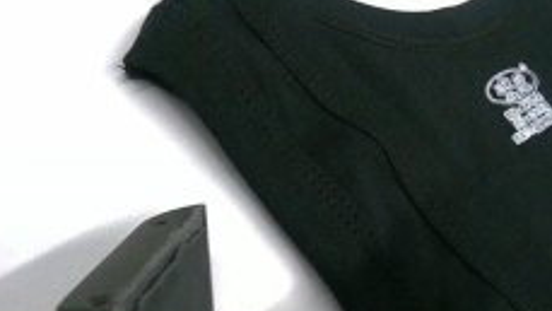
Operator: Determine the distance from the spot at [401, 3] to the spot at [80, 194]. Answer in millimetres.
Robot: Just about 112 millimetres.
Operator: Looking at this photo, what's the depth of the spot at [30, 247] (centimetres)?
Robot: Roughly 10.7 centimetres.
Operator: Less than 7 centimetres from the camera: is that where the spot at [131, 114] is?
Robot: no
